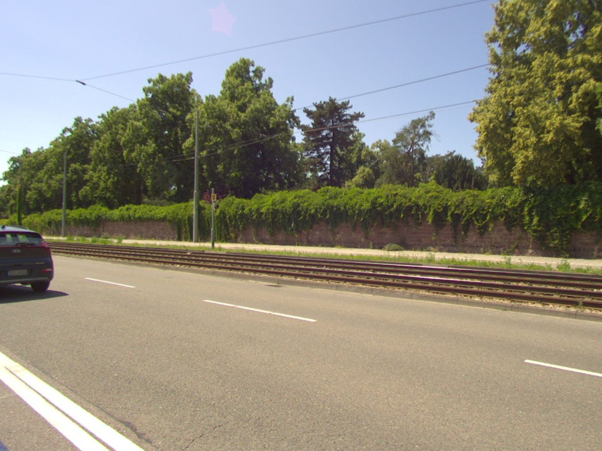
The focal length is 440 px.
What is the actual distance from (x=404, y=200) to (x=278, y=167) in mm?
18134

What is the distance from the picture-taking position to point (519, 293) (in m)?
10.2

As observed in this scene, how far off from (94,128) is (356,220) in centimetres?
5202

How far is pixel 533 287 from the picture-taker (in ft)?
36.8

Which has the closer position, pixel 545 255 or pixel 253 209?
pixel 545 255

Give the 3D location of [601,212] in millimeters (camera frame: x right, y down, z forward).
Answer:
(11803, -486, 16530)

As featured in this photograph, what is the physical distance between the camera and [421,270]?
15342 mm

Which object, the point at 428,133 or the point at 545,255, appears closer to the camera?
the point at 545,255

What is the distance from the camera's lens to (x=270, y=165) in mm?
39013

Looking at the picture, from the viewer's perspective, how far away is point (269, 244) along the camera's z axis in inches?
1184

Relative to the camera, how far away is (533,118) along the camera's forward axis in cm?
1782

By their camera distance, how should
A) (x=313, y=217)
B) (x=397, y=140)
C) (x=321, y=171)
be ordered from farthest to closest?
(x=397, y=140)
(x=321, y=171)
(x=313, y=217)

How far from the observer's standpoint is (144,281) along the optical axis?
12.8 metres

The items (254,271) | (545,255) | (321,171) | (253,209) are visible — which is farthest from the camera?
(321,171)

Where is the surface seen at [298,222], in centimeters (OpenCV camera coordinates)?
(-9, -22, 2765)

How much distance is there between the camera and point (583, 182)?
68.2 feet

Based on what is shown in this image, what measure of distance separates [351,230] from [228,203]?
11.8 m

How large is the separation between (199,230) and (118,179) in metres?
20.6

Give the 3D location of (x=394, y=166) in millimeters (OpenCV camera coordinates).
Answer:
(12573, -7634, 57286)

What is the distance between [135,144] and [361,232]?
2947 centimetres

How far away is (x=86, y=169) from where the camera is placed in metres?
53.9

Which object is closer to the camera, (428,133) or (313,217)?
(313,217)

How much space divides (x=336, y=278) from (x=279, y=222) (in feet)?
49.7
